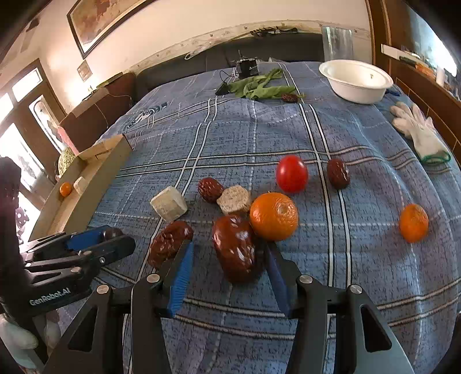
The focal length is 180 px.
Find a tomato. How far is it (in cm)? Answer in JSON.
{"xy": [291, 173], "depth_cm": 13.3}
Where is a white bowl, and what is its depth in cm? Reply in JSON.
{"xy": [356, 80], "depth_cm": 23.0}
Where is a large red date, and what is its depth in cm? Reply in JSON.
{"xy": [235, 249], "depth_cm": 10.8}
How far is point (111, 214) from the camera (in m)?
0.196
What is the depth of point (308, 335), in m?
0.042
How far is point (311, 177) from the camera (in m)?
0.154
